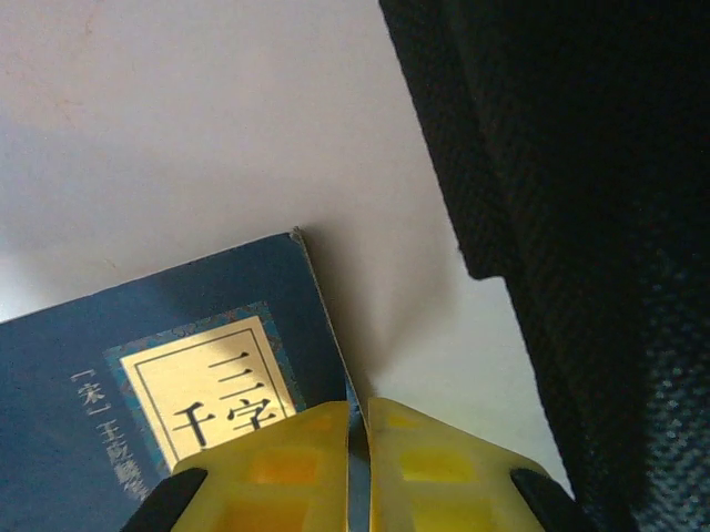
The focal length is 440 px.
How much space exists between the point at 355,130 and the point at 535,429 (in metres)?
0.07

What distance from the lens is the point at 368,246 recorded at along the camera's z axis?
0.09 m

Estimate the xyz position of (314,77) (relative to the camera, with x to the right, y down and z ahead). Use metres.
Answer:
(-0.008, -0.038, 0.086)

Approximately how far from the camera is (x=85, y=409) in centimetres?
8.8

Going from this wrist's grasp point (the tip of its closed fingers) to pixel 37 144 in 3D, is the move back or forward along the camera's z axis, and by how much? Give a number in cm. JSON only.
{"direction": "forward", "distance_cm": 4.2}

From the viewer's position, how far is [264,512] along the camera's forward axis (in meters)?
0.06

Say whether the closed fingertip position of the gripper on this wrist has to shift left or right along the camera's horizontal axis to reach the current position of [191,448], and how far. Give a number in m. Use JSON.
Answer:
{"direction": "left", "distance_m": 0.035}

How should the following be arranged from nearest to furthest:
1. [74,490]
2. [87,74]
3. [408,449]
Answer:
[408,449], [74,490], [87,74]

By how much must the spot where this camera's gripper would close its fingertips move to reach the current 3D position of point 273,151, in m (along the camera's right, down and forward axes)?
(-0.019, -0.059, 0.001)

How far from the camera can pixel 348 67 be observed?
83 mm

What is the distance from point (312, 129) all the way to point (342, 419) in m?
0.06

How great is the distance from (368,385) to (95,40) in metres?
0.11

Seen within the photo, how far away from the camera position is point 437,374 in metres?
0.09

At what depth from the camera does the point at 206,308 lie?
0.08 meters

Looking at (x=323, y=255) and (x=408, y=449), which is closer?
(x=408, y=449)

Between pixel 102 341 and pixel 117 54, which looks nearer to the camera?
pixel 102 341

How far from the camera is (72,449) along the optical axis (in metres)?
0.09

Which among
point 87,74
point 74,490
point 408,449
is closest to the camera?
point 408,449

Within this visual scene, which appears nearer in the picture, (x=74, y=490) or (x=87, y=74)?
(x=74, y=490)

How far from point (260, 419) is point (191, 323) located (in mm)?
24

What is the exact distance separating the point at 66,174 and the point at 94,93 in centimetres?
3.0

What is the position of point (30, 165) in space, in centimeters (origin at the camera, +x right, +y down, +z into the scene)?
(-10.5, -3.3, 14.0)

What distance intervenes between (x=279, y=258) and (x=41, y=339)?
5.1 cm

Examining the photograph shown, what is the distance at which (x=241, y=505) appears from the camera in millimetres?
59

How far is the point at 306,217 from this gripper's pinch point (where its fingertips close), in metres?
0.05

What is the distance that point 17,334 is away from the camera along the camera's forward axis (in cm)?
8.7

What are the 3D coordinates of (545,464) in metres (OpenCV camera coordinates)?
(0.037, 0.038, 0.082)
